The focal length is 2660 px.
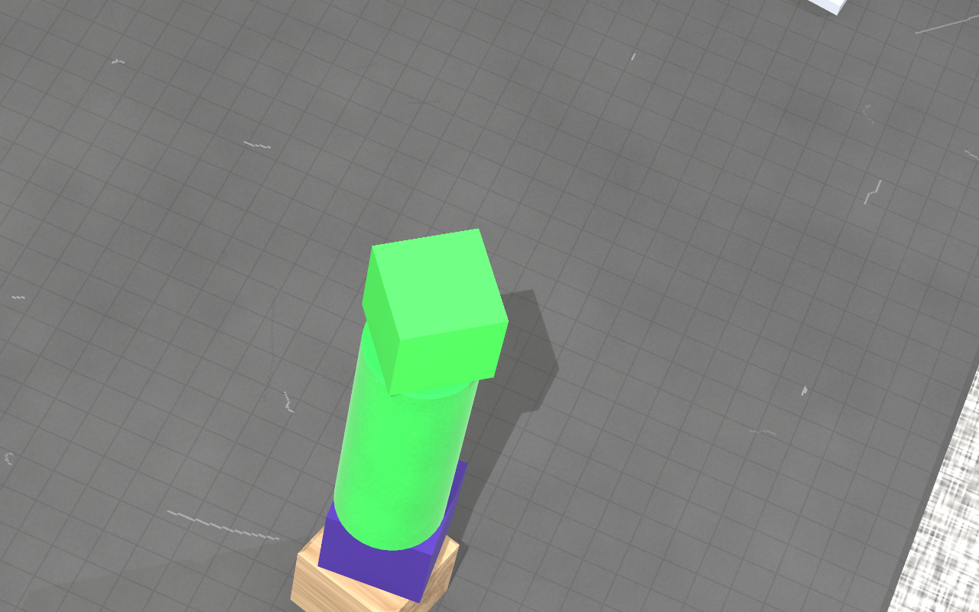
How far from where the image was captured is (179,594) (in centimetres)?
73.0

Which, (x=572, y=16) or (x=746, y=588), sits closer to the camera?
(x=746, y=588)

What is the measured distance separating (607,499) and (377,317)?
0.175 m

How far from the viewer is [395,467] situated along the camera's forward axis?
0.640m

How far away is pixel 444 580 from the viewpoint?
72.9 centimetres

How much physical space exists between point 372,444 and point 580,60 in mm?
242

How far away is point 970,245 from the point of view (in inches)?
32.56

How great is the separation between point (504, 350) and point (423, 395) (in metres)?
0.175

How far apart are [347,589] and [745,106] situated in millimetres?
229

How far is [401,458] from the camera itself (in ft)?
2.088

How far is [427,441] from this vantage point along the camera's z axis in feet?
2.065

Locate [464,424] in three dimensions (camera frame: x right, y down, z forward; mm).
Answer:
(-6, 28, 637)

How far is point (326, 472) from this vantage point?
756 mm

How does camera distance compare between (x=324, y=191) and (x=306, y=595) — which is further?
(x=324, y=191)

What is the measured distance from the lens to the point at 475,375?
0.613 m

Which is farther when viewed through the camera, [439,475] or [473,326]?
[439,475]

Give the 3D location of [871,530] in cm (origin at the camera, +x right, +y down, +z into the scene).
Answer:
(11.1, 6.5, 77.0)

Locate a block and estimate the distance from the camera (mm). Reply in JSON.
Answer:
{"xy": [434, 311], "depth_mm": 594}
